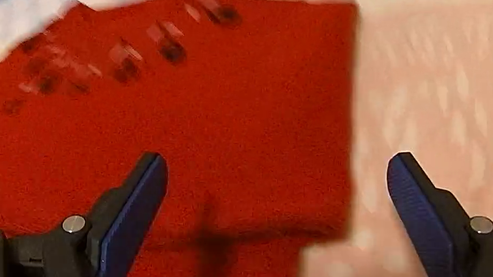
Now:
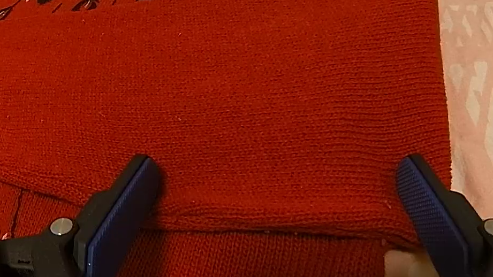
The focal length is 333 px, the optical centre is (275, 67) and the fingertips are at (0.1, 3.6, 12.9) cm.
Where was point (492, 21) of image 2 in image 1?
[416, 42]
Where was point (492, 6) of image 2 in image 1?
[417, 26]
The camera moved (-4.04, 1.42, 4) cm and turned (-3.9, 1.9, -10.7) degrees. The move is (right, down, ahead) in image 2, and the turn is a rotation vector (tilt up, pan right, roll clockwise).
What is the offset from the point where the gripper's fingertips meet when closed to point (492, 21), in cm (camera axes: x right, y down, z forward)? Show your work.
Match in image 1: (416, 42)
Lens distortion: too large to triangulate
Depth by eye ~ 16.8 cm
Right of the camera ~ 13.0 cm
Down from the camera ~ -2.8 cm
Offset = (right, down, depth) - fingertips = (13.0, -2.8, 16.8) - (0.1, 3.6, 12.9) = (12.9, -6.4, 3.9) cm
If I closed now, would that point be between the fingertips? no
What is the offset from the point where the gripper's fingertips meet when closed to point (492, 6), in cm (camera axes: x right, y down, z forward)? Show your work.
Match in image 1: (417, 26)
Lens distortion: too large to triangulate
Depth by eye ~ 17.7 cm
Right of the camera ~ 13.9 cm
Down from the camera ~ -3.9 cm
Offset = (right, down, depth) - fingertips = (13.9, -3.9, 17.7) - (0.1, 3.6, 12.9) = (13.8, -7.5, 4.8) cm
If I closed now, would that point be between the fingertips? no
